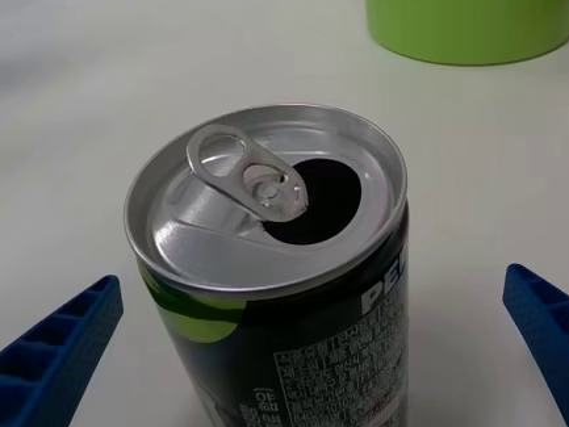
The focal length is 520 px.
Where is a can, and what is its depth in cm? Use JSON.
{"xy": [281, 271], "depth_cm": 8.1}
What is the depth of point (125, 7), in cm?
50.9
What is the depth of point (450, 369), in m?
0.169
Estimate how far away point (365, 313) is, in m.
0.087
